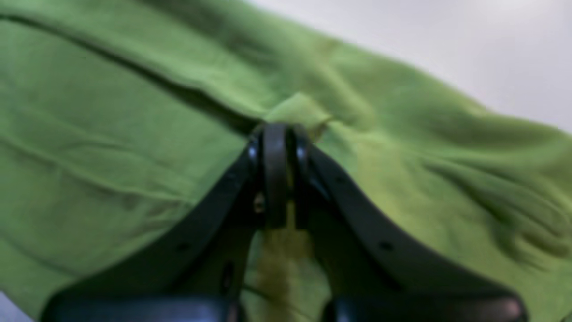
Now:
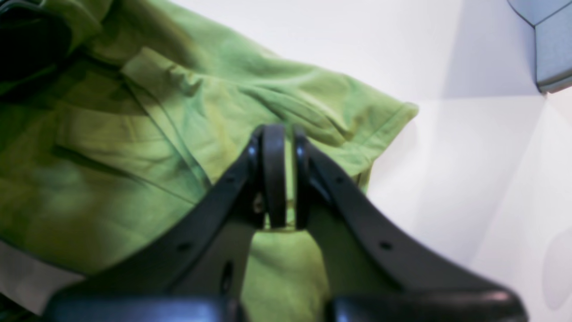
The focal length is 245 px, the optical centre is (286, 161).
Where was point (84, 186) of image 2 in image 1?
hidden
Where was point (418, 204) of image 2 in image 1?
out of view
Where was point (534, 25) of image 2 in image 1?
out of view
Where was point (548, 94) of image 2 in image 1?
out of view
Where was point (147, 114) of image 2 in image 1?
hidden
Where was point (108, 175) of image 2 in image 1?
hidden
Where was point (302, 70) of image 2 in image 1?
[537, 143]
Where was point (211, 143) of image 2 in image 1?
hidden
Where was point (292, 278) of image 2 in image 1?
out of view
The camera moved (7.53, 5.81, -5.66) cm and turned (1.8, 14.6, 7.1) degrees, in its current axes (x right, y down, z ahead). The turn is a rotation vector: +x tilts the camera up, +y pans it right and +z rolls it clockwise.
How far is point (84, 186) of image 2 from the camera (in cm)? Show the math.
Match in image 1: hidden, so can't triangulate
Estimated depth ≈ 16.4 cm
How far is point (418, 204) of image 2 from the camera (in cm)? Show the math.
Match in image 1: out of view, so can't triangulate
Estimated depth ≈ 23.2 cm
